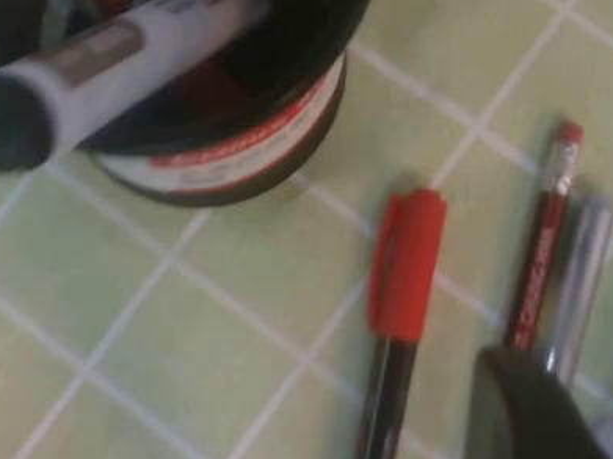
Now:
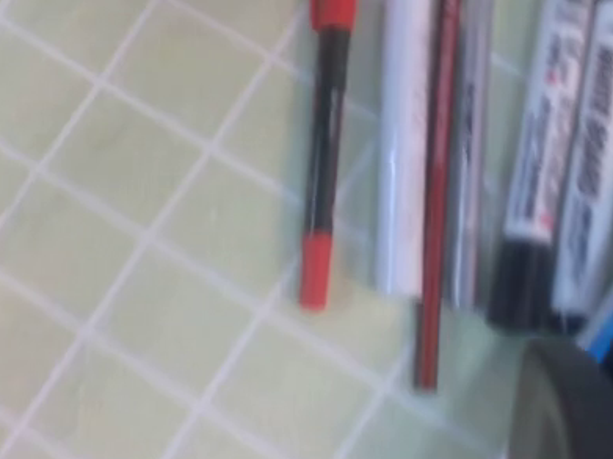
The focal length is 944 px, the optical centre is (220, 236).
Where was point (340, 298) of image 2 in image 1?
out of view
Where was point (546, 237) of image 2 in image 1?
out of view
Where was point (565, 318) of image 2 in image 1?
out of view
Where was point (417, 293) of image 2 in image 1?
out of view
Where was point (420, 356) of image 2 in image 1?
out of view
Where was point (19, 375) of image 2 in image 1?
out of view
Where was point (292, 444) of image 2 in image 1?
out of view
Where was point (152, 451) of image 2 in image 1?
out of view
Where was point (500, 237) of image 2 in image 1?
out of view
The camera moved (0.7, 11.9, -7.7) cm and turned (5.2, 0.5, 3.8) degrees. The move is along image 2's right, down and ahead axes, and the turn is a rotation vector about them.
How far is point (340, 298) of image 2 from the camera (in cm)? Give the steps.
In image 1: out of view, so can't triangulate
Depth by eye ≈ 32.0 cm
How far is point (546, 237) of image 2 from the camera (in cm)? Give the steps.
In image 1: out of view, so can't triangulate
Depth by eye ≈ 31.2 cm
